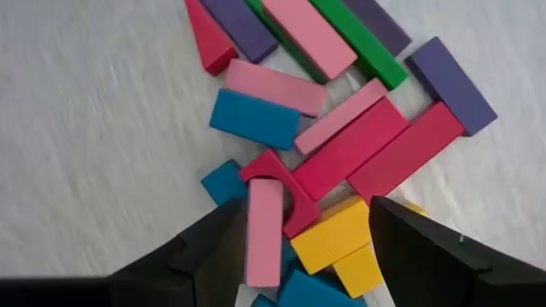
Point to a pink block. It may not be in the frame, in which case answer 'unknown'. (264, 230)
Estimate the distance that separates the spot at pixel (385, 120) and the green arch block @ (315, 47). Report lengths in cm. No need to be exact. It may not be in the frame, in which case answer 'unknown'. unknown
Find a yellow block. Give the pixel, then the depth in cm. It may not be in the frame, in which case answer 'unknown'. (334, 235), 22 cm
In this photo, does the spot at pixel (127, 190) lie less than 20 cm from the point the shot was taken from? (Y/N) N
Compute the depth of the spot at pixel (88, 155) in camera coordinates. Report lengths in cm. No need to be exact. 26
